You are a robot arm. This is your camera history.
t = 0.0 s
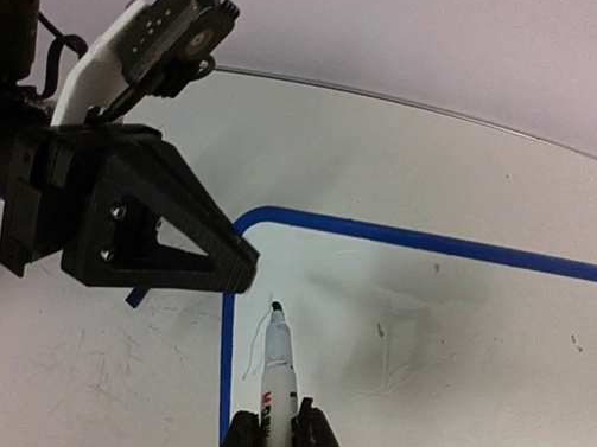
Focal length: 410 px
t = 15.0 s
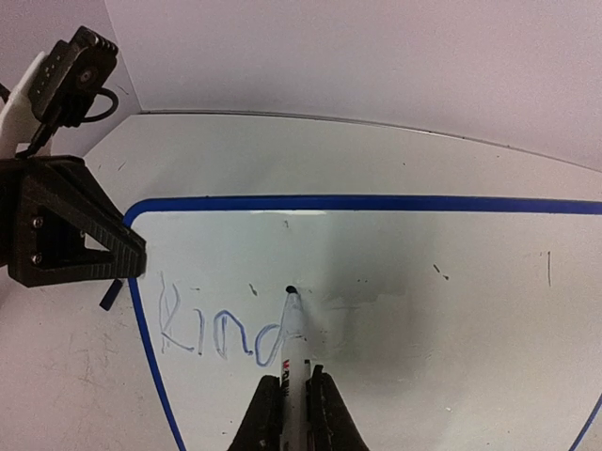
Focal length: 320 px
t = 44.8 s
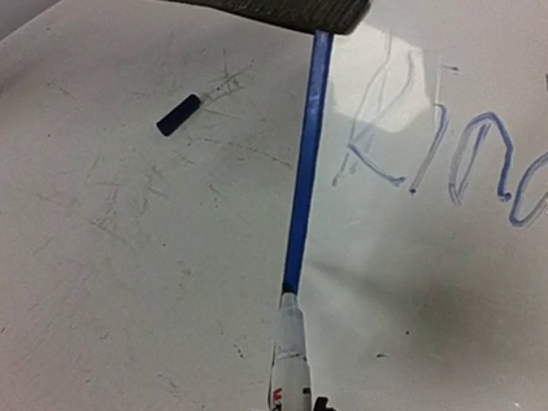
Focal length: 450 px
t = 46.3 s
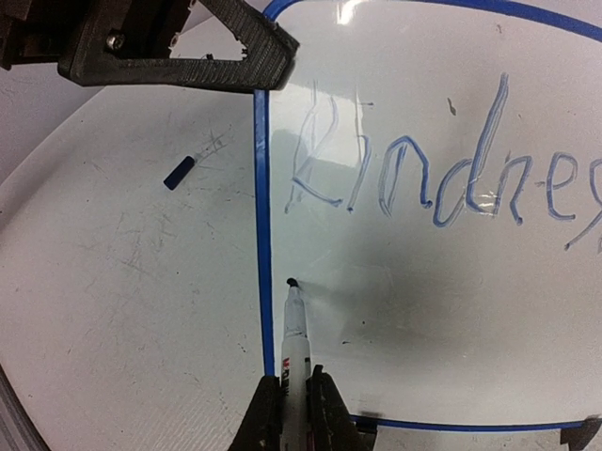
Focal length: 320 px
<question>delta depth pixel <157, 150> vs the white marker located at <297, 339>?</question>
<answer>about 9.8 in</answer>
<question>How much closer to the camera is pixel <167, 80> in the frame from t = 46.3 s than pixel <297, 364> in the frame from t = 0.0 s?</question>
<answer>2.9 in</answer>
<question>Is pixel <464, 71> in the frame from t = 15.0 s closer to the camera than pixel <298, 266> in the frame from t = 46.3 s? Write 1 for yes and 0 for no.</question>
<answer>0</answer>
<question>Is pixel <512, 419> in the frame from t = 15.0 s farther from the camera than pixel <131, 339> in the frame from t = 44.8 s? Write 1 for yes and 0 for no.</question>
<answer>0</answer>
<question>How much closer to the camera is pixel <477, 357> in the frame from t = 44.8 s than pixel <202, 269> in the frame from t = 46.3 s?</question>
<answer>4.6 in</answer>
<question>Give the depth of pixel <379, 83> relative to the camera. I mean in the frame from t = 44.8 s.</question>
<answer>about 5.0 in</answer>
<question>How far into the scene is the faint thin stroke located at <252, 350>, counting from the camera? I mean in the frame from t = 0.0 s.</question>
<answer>about 7.2 in</answer>
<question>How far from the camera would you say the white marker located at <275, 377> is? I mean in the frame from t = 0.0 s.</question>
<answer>about 4.2 in</answer>
